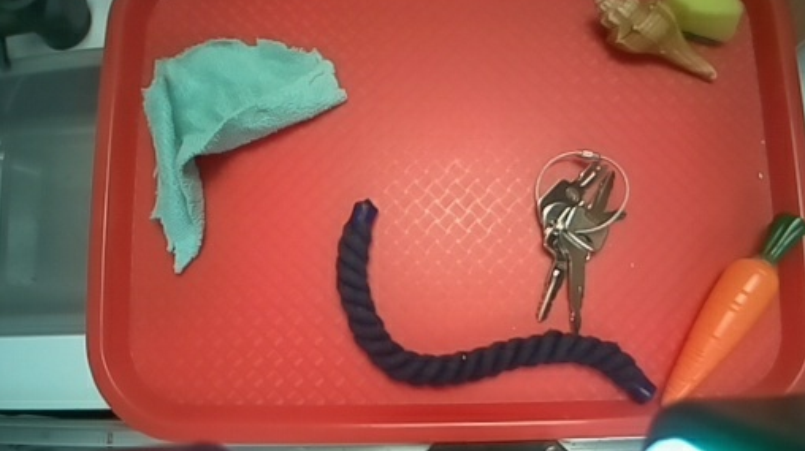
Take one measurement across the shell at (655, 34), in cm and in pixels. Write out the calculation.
Physical size ≈ 2.9 cm
Opposite edges: (649, 55), (666, 4)
Size in pixels = √((666 − 649)² + (55 − 4)²) = 54 px
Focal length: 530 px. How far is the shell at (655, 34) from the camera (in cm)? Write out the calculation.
Distance from the camera = focal length × physical size ÷ size in pixels = 530 × 2.9 ÷ 54 = 28.5 cm
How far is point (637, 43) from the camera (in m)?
0.299
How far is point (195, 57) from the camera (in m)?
0.312
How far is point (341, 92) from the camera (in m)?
0.310
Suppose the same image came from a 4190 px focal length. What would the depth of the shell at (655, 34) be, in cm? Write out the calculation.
Distance from the camera = focal length × physical size ÷ size in pixels = 4190 × 2.9 ÷ 54 = 225.0 cm
